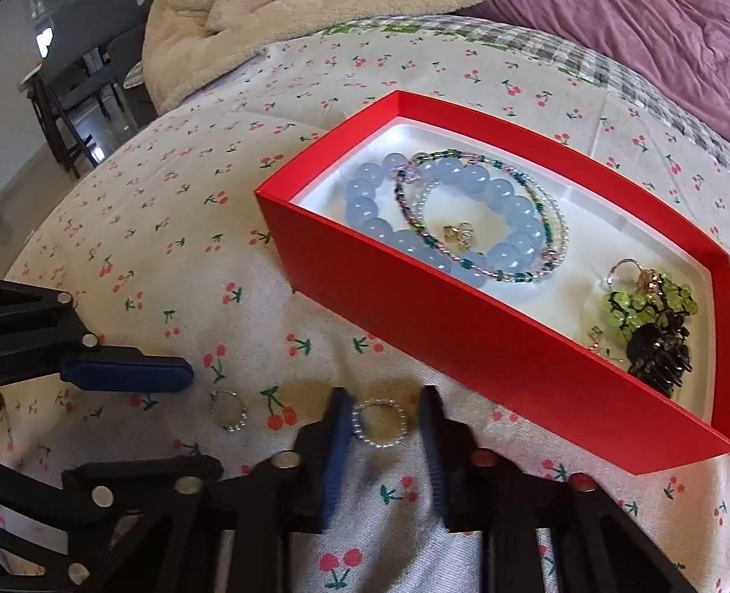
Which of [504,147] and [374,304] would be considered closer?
[374,304]

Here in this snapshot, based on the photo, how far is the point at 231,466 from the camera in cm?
10.4

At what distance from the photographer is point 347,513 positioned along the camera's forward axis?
0.093 metres

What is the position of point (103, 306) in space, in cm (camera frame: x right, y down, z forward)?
(-15.1, 0.4, 14.7)

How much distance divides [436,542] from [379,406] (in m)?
0.053

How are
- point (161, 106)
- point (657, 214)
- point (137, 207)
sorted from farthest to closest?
point (161, 106) > point (137, 207) > point (657, 214)

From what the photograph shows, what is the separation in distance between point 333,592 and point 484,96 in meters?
0.332

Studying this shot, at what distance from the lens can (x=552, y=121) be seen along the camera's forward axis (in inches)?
8.33

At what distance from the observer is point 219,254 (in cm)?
15.1

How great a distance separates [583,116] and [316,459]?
0.301 metres

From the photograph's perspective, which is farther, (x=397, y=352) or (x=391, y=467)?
(x=397, y=352)

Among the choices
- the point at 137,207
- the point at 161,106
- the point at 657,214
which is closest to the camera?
the point at 657,214

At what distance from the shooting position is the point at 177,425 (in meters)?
0.111

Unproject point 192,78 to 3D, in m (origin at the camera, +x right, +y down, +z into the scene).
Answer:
(-0.279, -0.348, 0.390)

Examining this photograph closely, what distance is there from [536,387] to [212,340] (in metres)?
0.123

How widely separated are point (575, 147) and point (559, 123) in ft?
0.092

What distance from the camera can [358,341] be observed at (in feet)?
0.420

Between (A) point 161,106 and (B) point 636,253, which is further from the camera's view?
(A) point 161,106

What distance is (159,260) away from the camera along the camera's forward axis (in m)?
0.159

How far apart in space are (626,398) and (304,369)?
10.9 cm

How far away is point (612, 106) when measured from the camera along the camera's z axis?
18.9 centimetres

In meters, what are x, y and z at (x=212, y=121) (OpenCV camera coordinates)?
(-0.153, -0.175, 0.272)

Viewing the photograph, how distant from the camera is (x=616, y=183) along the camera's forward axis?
0.101m
